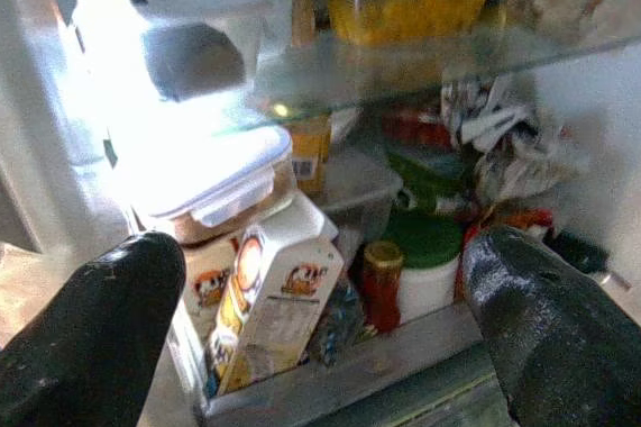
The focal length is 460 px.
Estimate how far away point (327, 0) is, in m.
0.488
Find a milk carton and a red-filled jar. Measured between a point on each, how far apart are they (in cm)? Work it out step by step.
Milk carton: at (287, 262), depth ~ 39.6 cm
Red-filled jar: at (383, 255), depth ~ 47.2 cm
Offset in the image plane ~ 9.8 cm
Depth offset = 47.2 - 39.6 = 7.6 cm
Total distance = sqrt(offset in the image plane**2 + depth offset**2) = sqrt(9.8**2 + 7.6**2) = 12.4 cm
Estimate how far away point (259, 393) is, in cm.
44.9
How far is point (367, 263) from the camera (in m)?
0.473
